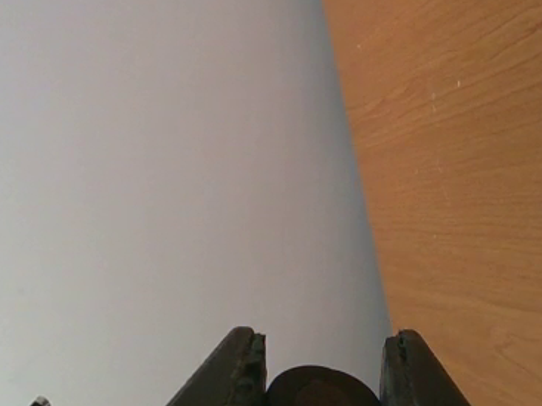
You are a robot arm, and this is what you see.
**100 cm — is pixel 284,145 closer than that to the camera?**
Yes

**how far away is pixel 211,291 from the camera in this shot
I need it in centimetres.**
61.6

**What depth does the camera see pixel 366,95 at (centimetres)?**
53.0

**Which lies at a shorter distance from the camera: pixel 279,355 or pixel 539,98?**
pixel 539,98

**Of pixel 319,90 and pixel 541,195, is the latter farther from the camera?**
No

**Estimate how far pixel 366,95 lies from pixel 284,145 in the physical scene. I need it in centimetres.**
13.2

